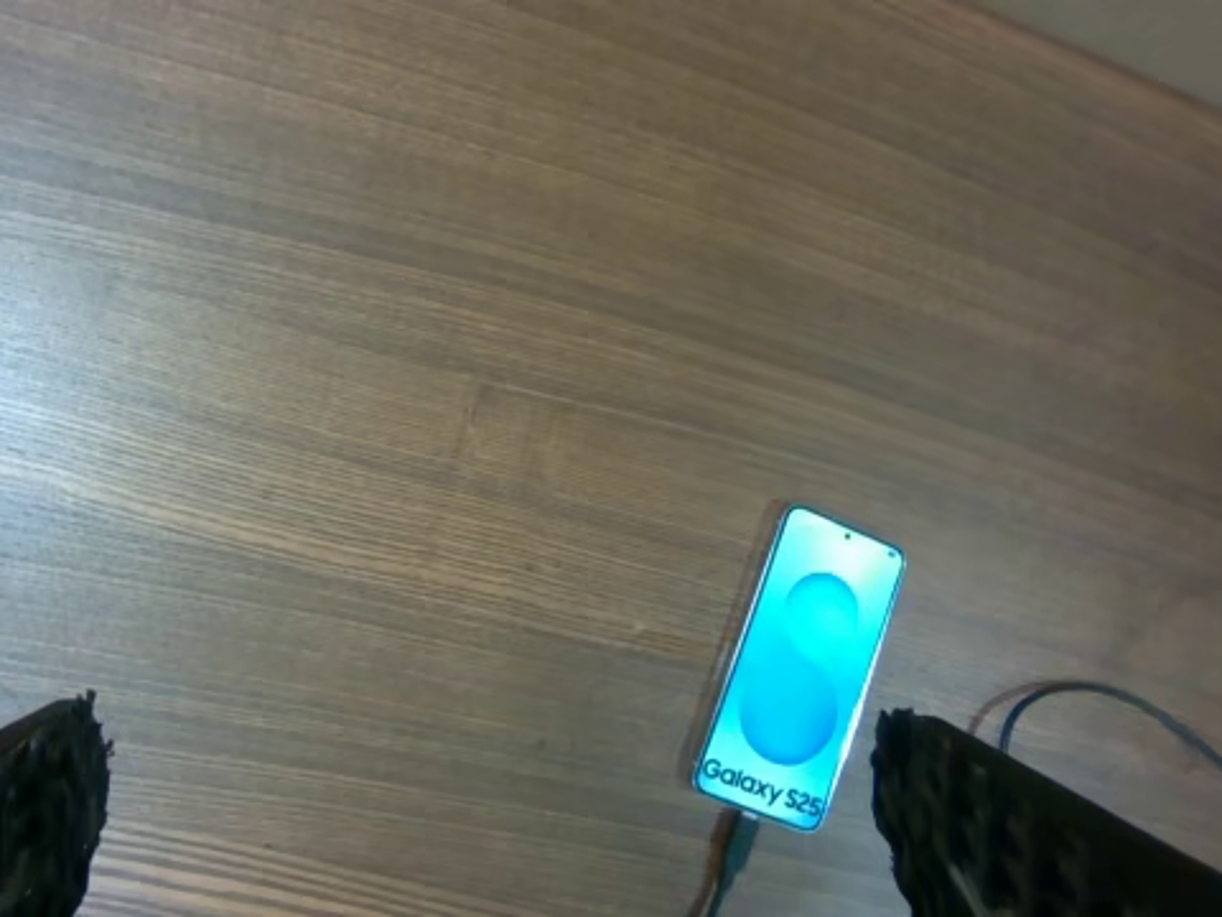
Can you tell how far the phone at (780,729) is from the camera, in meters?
0.395
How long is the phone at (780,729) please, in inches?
5.7
